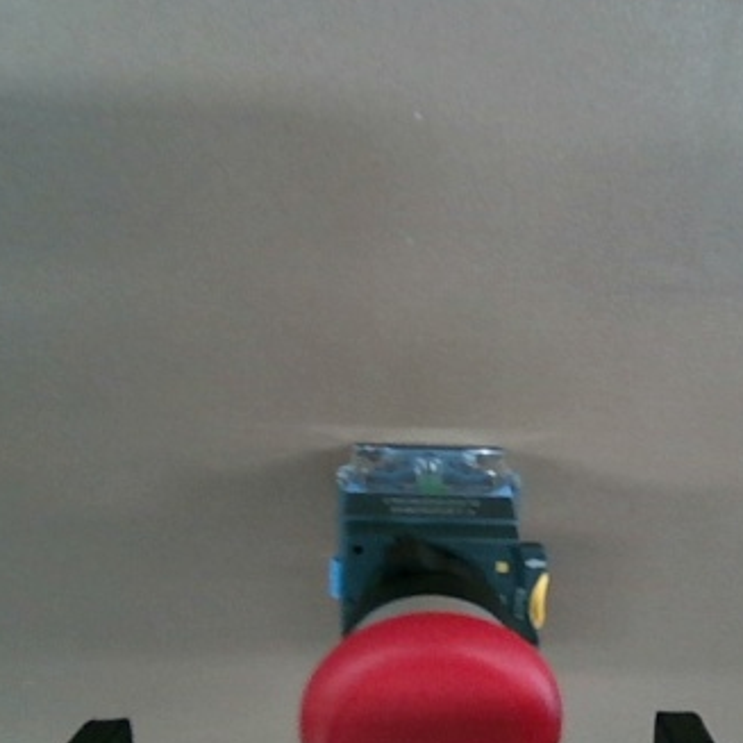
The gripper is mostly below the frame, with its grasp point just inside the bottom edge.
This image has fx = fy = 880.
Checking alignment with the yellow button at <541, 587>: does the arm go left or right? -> Right.
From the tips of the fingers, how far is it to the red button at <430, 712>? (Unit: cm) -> Approximately 4.1 cm.
